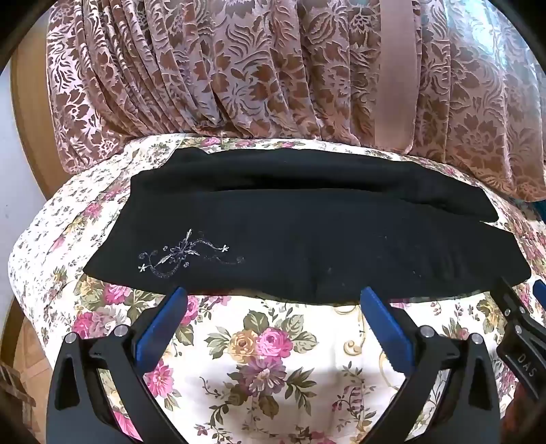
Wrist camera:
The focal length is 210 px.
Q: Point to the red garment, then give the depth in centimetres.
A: red garment not found
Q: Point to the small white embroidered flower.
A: (184, 254)
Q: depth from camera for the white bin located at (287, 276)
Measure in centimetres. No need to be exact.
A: no white bin visible
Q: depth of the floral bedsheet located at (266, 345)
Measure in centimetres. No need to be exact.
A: 18 cm
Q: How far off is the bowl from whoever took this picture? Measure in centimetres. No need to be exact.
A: not in view
